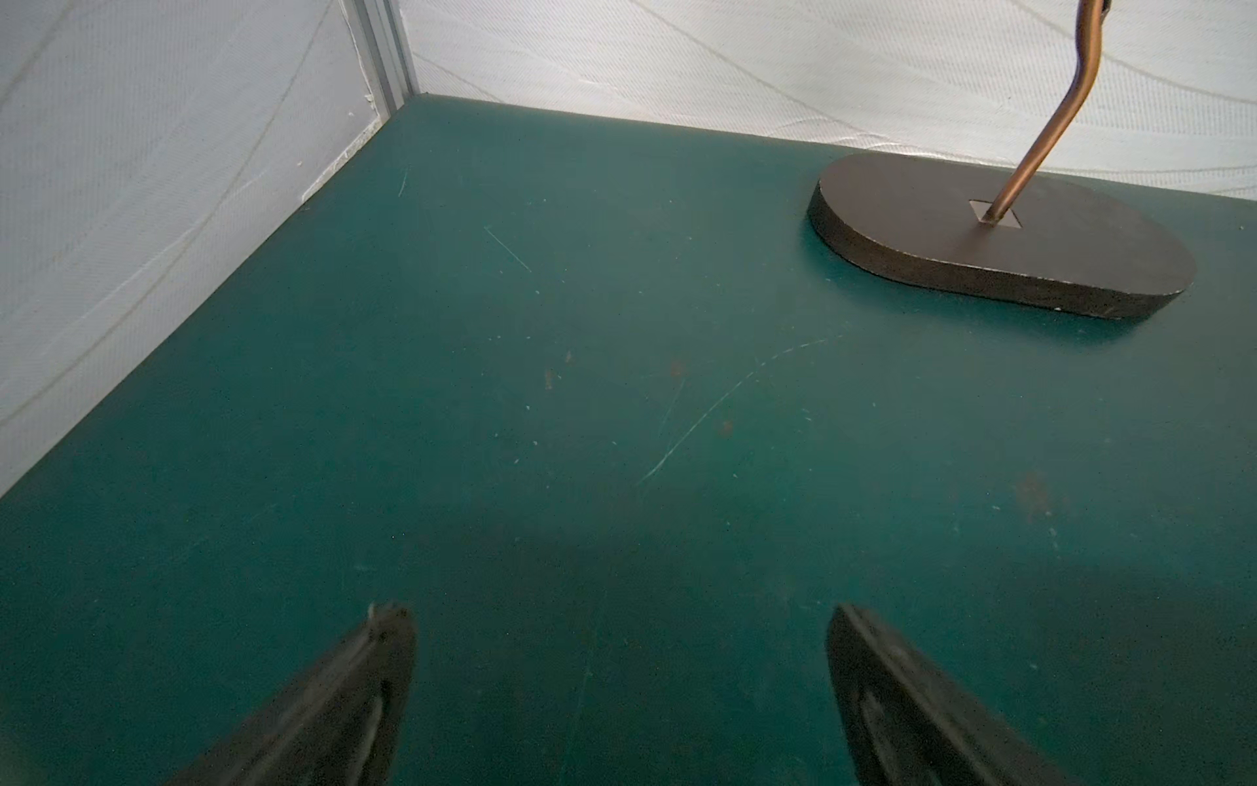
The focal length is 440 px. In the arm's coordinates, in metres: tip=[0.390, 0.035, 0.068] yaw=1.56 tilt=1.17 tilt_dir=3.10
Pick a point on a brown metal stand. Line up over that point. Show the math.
Brown metal stand: at (1001, 238)
Spot straight below the gripper: (613, 676)
Gap right in the picture ≈ 0.225 m
Gap up in the picture ≈ 0.200 m
Picture right, in the arm's axes = (cos(yaw), sin(yaw)) = (cos(1.56), sin(1.56)) = (0.011, 1.000)
Picture up, in the arm's axes = (-sin(yaw), cos(yaw)) = (-1.000, 0.011)
Move = gap right × picture right + gap up × picture up = 0.225 × (0.011, 1.000) + 0.200 × (-1.000, 0.011) = (-0.198, 0.227) m
Goal = tip + move = (0.390, 0.035) + (-0.198, 0.227) = (0.192, 0.262) m
Distance to move = √((-0.198)² + 0.227²) = 0.301 m
Lined up before the move (within 0.02 m)? 0.301 ≥ 0.02, so no
